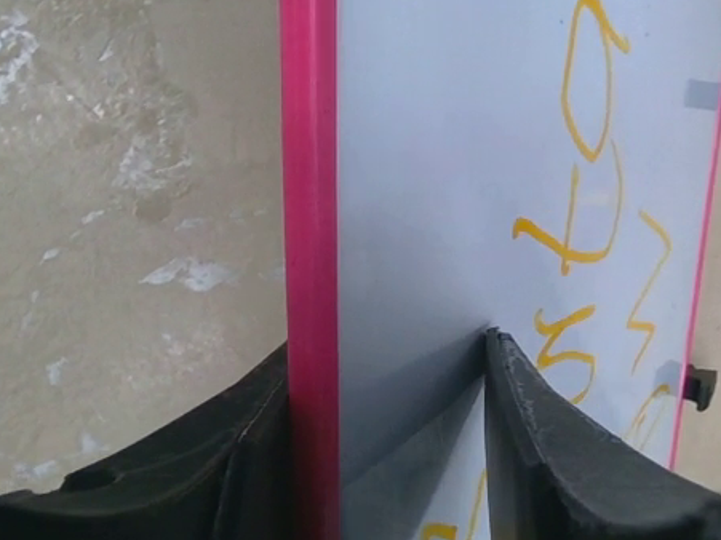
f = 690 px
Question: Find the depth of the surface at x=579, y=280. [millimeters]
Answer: Close to 187 millimeters.

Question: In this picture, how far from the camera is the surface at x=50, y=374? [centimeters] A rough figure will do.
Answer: Roughly 31 centimeters from the viewpoint.

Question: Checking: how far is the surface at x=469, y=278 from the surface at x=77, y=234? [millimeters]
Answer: 207 millimeters

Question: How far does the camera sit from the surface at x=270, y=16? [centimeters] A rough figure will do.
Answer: About 28 centimeters from the camera.

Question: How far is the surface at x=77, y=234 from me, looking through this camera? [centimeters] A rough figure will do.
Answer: 29 centimeters, roughly.

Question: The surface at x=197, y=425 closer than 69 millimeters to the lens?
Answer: No.

